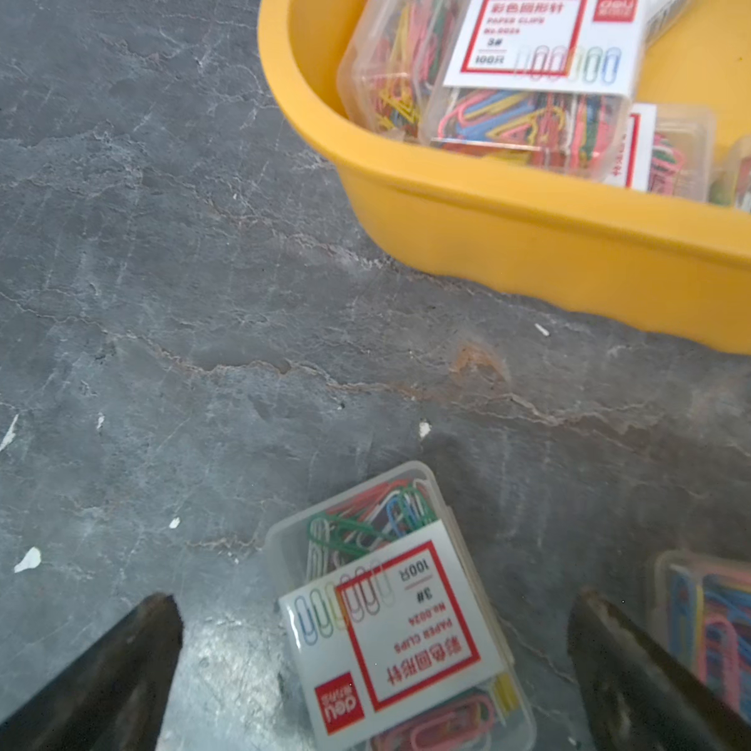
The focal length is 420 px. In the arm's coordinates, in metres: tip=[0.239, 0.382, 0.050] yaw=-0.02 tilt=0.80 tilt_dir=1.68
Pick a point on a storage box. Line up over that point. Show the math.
Storage box: at (631, 274)
Spot straight below the gripper: (383, 605)
Error right in the picture ≈ 0.062 m
Error up in the picture ≈ 0.072 m
Picture right, in the arm's axes = (cos(yaw), sin(yaw)) = (cos(-0.02), sin(-0.02)) = (1.000, -0.020)
Picture up, in the arm's axes = (-sin(yaw), cos(yaw)) = (0.020, 1.000)
Move = error right × picture right + error up × picture up = 0.062 × (1.000, -0.020) + 0.072 × (0.020, 1.000) = (0.063, 0.071) m
New position = tip + move = (0.239, 0.382) + (0.063, 0.071) = (0.302, 0.453) m
Length of the move = √(0.063² + 0.071²) = 0.095 m
Lined up before moving (within 0.02 m)? 0.095 ≥ 0.02, so no
